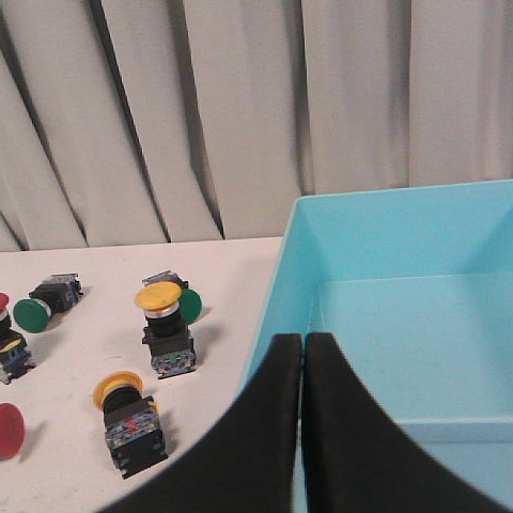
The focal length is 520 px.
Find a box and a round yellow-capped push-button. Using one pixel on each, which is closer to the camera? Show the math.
Box: at (477, 309), depth ≈ 50.3 cm
Round yellow-capped push-button: at (156, 296), depth ≈ 44.3 cm
Compare the depths: 44.3 < 50.3
Closer: round yellow-capped push-button
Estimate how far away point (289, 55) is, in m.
0.589
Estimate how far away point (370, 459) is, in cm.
6.8
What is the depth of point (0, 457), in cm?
40.7
